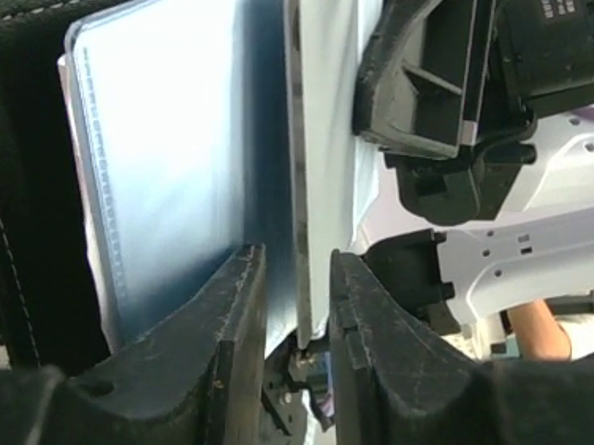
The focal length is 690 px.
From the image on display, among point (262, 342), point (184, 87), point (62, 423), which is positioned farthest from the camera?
point (262, 342)

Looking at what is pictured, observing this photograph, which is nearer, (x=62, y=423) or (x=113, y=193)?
(x=62, y=423)

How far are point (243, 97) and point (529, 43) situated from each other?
0.234 metres

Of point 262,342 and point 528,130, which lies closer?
point 262,342

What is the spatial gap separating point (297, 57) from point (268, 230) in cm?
3.8

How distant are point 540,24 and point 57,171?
0.910 feet

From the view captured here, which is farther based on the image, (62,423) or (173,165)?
(173,165)

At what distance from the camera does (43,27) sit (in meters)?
0.091

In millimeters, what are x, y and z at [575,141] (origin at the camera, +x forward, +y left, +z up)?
(383, -158, 46)

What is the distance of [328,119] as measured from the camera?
0.162 m

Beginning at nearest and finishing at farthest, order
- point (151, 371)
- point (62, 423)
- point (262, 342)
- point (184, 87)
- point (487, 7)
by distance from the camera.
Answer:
point (62, 423) → point (151, 371) → point (184, 87) → point (262, 342) → point (487, 7)

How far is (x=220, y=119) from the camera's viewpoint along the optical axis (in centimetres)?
12.0

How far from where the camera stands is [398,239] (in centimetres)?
56.1

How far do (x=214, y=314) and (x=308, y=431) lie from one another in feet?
1.715

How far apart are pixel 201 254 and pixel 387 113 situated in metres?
0.087

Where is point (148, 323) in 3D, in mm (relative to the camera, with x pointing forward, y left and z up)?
(116, 25, -17)

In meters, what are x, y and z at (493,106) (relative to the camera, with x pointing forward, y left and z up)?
(0.357, -0.104, 0.061)

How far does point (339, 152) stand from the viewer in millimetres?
174

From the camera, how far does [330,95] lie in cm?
16.1

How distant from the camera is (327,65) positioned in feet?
0.505

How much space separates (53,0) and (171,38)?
0.059 feet

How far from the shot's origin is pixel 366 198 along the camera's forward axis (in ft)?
0.702

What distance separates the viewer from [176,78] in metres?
0.105
